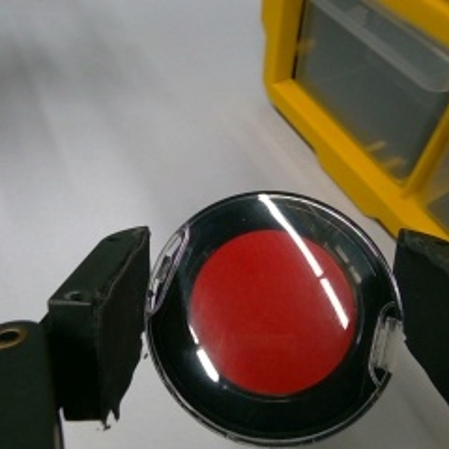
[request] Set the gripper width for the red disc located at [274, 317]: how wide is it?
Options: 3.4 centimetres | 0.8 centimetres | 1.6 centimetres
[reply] 3.4 centimetres
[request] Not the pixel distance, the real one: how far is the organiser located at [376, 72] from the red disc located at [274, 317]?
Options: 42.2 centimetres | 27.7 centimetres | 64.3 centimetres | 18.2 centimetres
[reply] 18.2 centimetres
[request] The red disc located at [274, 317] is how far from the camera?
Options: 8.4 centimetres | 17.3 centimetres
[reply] 8.4 centimetres
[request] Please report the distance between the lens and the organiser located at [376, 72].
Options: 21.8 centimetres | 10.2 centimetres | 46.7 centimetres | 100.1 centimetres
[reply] 21.8 centimetres
